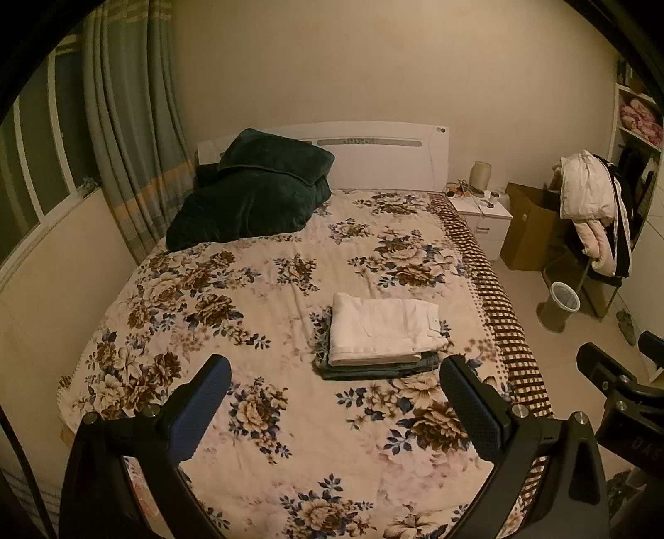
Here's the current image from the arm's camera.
- How far back from the lens is the spot at pixel (371, 394)? Reply in plain English.
- Its depth is about 0.60 m.
- How far back from the lens is the spot at pixel (114, 245)? Reply in plain English.
- Its depth is about 1.08 m.
- How far back from the lens is the spot at pixel (389, 194)? Reply in plain English.
- Its depth is about 1.53 m.
- How far back from the lens is the spot at pixel (379, 187)? Reply in plain English.
- Its depth is about 1.63 m.
- How far back from the lens is the spot at pixel (453, 110)? Reply in plain English.
- Its depth is about 1.28 m.
- How far back from the lens is the spot at pixel (511, 162)? Reply in plain English.
- Its depth is about 1.42 m.
- I'd like the distance from the camera to the spot at pixel (524, 202). Reply in plain English.
- The depth is 1.35 m.
